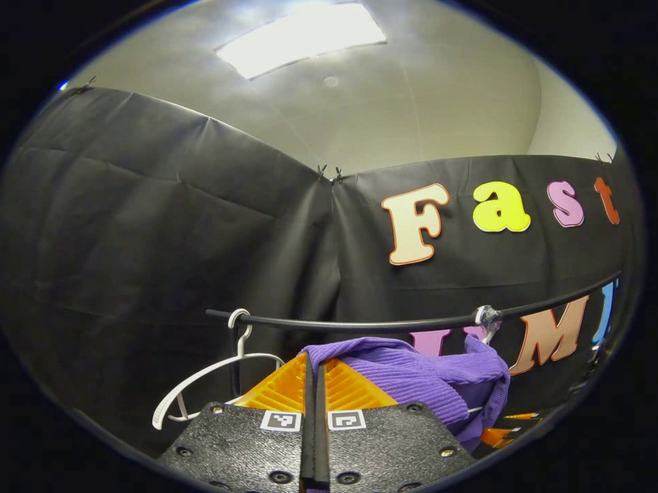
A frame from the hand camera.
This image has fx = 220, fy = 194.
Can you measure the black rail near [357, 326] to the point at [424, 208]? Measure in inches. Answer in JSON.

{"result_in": 25.2}

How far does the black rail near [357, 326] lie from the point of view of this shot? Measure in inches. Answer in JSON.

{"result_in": 10.0}

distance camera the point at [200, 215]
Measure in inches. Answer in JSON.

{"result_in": 19.0}

